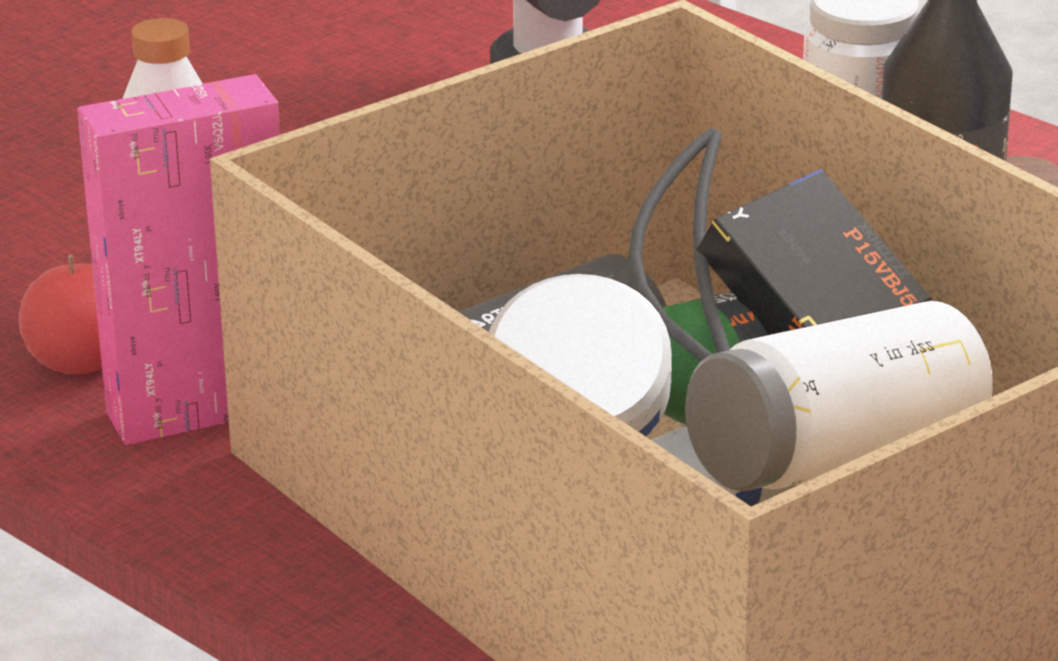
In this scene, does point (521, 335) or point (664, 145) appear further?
point (664, 145)

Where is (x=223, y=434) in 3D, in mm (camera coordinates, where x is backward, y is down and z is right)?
(-1570, 54, -159)

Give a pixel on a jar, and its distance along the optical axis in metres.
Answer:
[831,393], 1.307 metres

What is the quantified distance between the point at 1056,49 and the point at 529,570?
2.287 m

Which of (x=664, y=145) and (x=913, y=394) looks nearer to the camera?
(x=913, y=394)

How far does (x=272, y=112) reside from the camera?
4.928ft

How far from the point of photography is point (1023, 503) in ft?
4.284

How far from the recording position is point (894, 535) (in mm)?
1258

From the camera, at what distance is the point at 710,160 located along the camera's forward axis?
1511mm

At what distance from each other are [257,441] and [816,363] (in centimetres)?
34.3

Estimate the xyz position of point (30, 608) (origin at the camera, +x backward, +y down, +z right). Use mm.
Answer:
(-2571, 237, -425)

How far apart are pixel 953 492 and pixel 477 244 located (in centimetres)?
40.1

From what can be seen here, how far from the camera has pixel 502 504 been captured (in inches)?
53.03

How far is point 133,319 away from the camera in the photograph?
5.010 feet

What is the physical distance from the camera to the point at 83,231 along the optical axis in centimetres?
176.2

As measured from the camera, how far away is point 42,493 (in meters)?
1.524

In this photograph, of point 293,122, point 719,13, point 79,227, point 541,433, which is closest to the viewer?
point 541,433

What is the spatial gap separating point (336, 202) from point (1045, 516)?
408 mm
